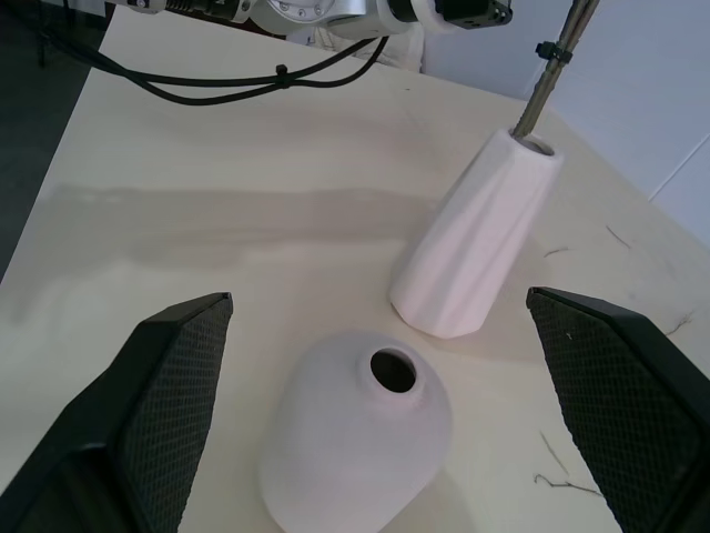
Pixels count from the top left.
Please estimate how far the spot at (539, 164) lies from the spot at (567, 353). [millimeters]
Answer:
approximately 175 mm
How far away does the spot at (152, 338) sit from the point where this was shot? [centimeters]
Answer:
approximately 7.2 cm
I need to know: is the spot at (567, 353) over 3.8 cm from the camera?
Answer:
yes
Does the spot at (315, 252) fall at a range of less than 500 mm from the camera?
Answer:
yes
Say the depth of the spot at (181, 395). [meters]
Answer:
approximately 0.072 m
